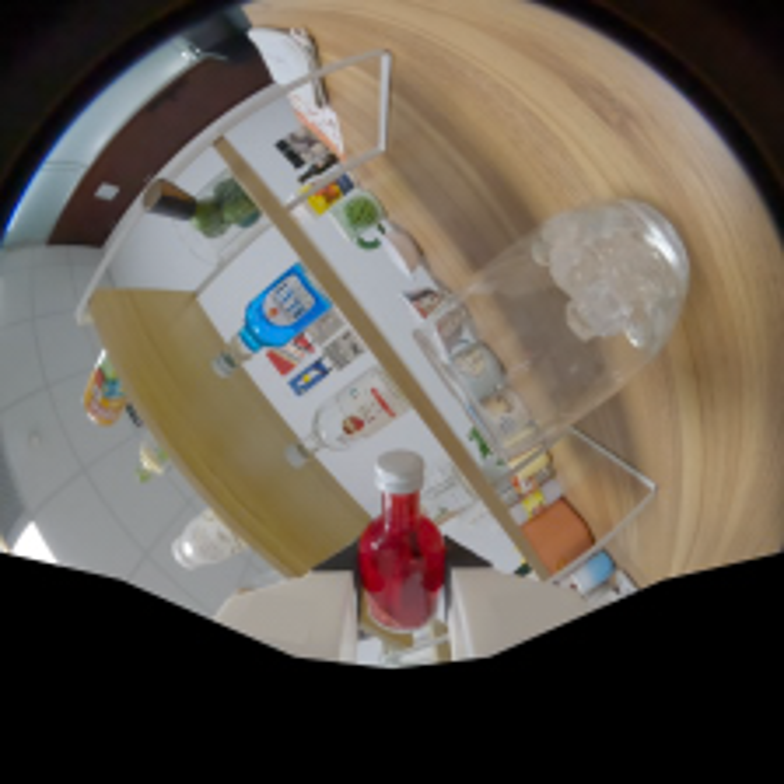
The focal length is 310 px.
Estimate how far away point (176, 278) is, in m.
1.784
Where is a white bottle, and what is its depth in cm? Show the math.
Pixel: (372, 400)
Edge pixels: (330, 404), (353, 439)
Size in the image = sqrt((353 - 330)^2 + (439 - 404)^2) = 42 px
Physical size: about 2.8 cm
Depth = focal length * physical size / size in the image = 310 * 2.8 / 42 = 20.7 cm
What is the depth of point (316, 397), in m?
2.053
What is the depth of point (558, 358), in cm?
7.9
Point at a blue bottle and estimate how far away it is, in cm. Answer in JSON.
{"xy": [288, 302], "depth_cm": 17.2}
